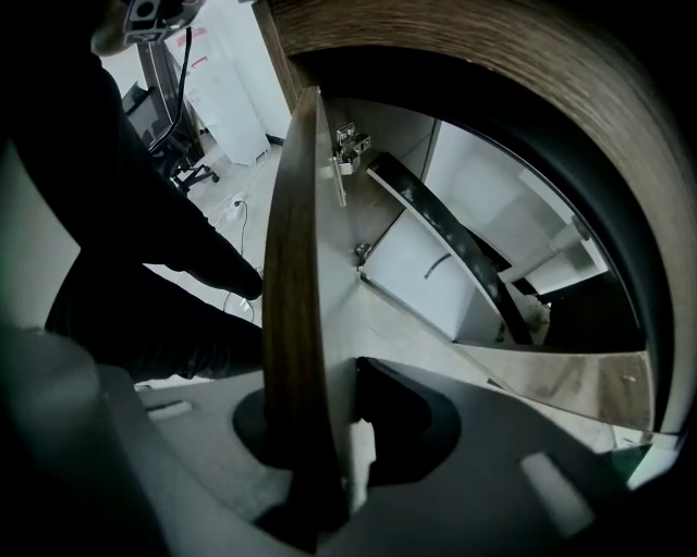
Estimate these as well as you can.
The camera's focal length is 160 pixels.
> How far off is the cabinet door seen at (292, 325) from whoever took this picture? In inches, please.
2.4 inches
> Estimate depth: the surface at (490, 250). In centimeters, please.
58.8 centimeters
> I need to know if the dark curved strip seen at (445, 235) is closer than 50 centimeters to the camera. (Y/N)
Y
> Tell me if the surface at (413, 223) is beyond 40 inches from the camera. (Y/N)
N
